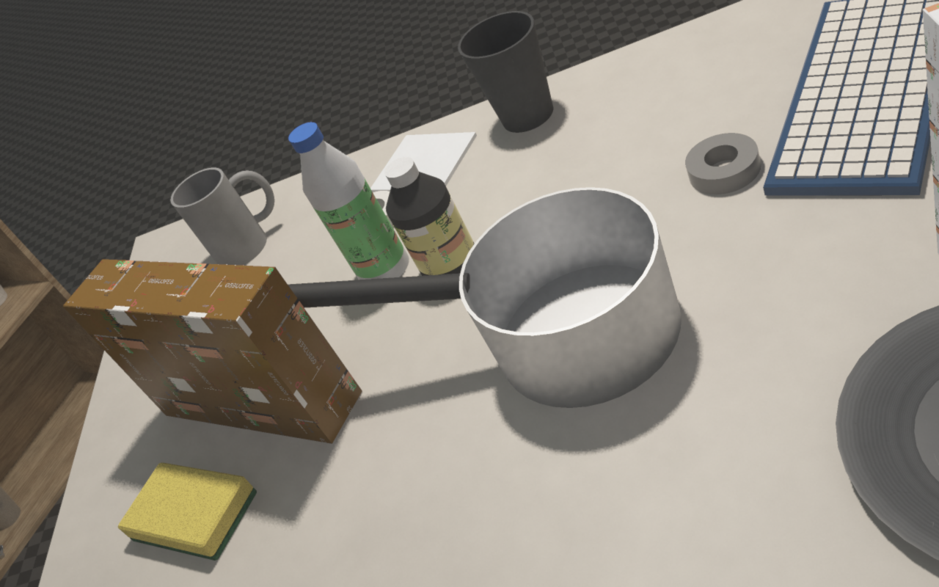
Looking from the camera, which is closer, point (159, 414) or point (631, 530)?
point (631, 530)

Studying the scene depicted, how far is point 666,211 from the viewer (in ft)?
2.987

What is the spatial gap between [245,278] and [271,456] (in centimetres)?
18.6

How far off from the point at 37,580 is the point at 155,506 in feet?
3.875

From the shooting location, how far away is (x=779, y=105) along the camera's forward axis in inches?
37.78

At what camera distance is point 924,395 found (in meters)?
0.670

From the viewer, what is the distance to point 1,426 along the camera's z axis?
6.779 ft

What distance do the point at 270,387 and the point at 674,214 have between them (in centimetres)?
40.8

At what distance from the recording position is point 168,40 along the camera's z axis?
142.63 inches

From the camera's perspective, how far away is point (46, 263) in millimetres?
2722

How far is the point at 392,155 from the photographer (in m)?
1.157

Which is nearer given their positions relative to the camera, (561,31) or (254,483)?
(254,483)

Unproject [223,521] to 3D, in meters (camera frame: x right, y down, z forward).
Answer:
(-0.211, 0.196, 0.814)

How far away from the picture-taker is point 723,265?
83.3cm

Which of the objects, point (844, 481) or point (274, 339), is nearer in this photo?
point (844, 481)

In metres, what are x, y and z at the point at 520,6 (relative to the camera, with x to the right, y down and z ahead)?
(0.148, -0.830, 2.750)

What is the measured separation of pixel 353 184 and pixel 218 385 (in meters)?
0.229
